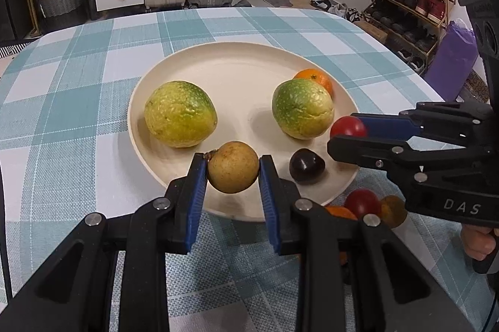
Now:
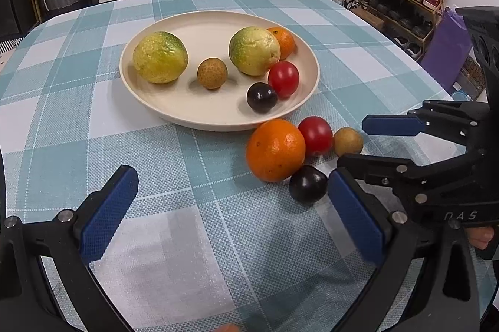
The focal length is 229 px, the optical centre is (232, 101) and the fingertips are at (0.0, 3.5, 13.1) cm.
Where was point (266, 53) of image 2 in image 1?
[320, 117]
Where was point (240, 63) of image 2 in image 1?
[288, 127]
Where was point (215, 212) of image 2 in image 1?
[262, 305]
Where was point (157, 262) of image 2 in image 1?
out of view
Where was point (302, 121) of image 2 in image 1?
[349, 195]
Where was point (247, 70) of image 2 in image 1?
[293, 134]
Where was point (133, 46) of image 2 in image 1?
[144, 95]
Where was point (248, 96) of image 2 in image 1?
[291, 164]
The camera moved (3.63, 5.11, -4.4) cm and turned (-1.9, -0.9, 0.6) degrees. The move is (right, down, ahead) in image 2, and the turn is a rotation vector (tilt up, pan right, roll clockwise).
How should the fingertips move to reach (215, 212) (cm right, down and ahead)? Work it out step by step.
Match in image 1: (262, 305)
Lens distortion: too large to triangulate
Depth ≈ 15.5 cm
Right of the camera ≈ -1.3 cm
Down from the camera ≈ 8.3 cm
Offset = (right, down, depth) - fingertips = (-1.3, 8.3, 15.5) - (0.0, 3.5, 13.1) = (-1.3, 4.8, 2.4) cm
Between the fingers? no
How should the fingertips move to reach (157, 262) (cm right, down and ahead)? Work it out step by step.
Match in image 1: out of view, so can't triangulate
Depth ≈ 11.9 cm
Right of the camera ≈ -5.1 cm
Down from the camera ≈ 10.8 cm
Offset = (right, down, depth) - fingertips = (-5.1, 10.8, 11.9) - (0.0, 3.5, 13.1) = (-5.1, 7.3, -1.2) cm
Between the fingers? no
